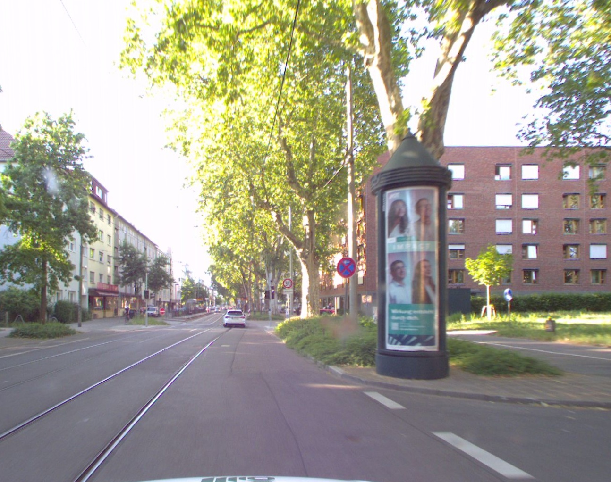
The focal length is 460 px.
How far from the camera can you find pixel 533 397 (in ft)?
26.4

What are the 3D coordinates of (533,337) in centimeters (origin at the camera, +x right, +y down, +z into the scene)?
(933, 417, 2077)

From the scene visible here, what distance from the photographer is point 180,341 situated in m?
19.8

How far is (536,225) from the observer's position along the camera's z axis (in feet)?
201

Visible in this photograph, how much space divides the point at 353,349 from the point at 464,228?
1986 inches

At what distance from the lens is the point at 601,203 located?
62.6 m

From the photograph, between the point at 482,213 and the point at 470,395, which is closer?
the point at 470,395

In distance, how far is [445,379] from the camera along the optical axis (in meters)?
9.48

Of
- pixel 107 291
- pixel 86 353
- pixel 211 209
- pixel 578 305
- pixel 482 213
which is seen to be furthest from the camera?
pixel 482 213

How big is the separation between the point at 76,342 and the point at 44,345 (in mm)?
1350

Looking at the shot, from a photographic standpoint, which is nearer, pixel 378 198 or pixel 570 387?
pixel 570 387

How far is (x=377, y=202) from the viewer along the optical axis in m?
10.7

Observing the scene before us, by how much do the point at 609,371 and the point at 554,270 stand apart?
54.6 meters

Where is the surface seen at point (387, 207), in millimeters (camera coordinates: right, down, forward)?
(1658, -654, 10484)

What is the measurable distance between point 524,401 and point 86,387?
7.88m

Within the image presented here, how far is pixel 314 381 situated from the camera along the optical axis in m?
9.66

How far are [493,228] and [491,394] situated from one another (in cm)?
5501

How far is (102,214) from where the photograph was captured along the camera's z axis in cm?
5797

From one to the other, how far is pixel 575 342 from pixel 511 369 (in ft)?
32.7

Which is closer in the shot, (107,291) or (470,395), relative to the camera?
(470,395)

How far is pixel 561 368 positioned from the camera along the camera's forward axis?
10.4 m

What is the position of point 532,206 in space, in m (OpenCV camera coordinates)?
(26.28, -3.52, 61.09)

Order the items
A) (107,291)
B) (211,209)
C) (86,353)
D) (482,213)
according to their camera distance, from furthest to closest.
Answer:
1. (482,213)
2. (107,291)
3. (211,209)
4. (86,353)
